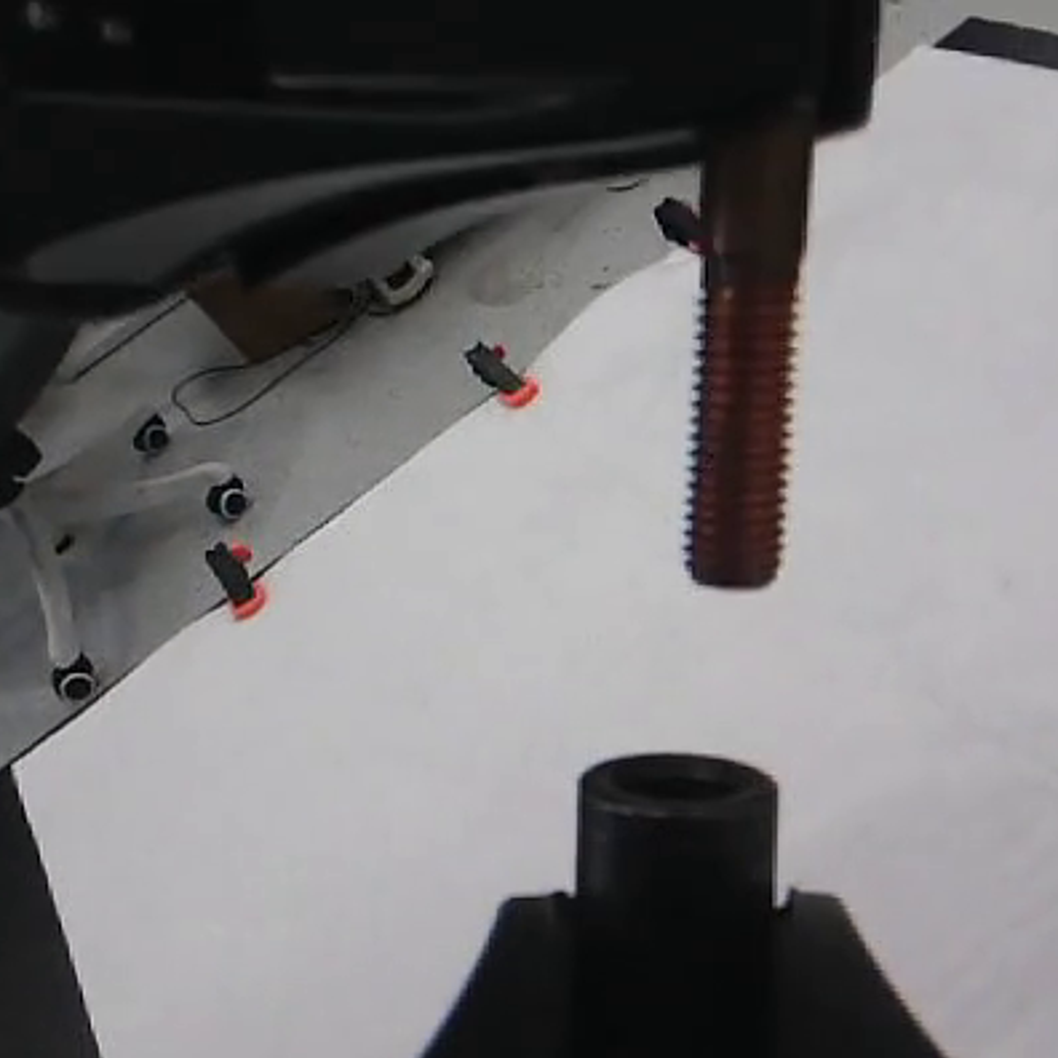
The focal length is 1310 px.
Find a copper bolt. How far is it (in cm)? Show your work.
Position in the image: (760, 166)
Edge pixels: (724, 587), (760, 126)
Span in pixels = √((760 - 724)² + (587 - 126)²) = 462 px
Real span ≈ 3.9 cm
Distance from the camera = focal length × real span / span in pixels = 1310 × 3.9 / 462 = 11.1 cm
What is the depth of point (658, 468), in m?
0.585
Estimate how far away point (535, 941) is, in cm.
10.4
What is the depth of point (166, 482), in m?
2.179
